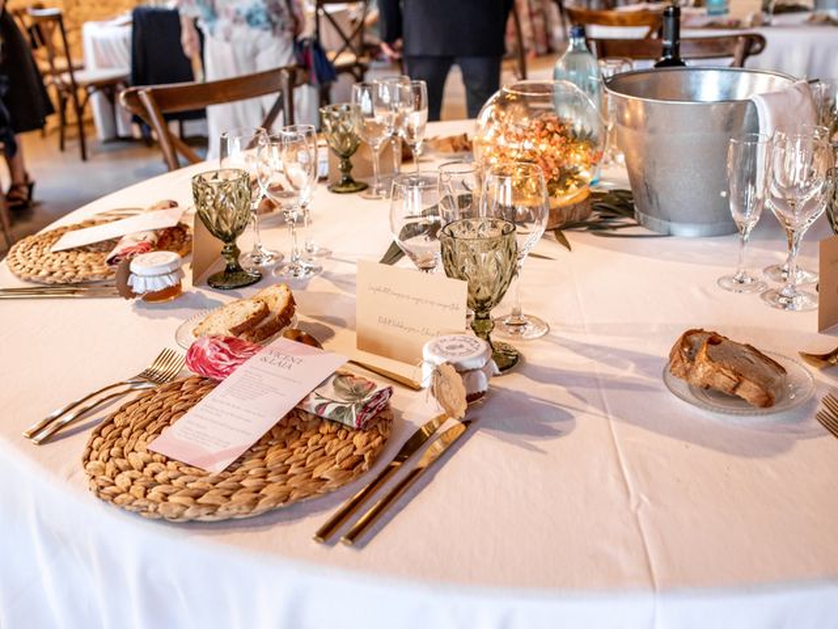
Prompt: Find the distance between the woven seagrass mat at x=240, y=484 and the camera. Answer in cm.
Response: About 131.6 centimeters.

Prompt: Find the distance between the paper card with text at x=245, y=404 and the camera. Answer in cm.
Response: About 144.0 centimeters.

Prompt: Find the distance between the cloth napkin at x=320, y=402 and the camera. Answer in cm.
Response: About 142.1 centimeters.

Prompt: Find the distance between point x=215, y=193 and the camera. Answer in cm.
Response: About 179.7 centimeters.

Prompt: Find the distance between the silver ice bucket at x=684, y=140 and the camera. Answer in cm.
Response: About 182.7 centimeters.

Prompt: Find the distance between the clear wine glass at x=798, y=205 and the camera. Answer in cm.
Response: About 167.3 centimeters.

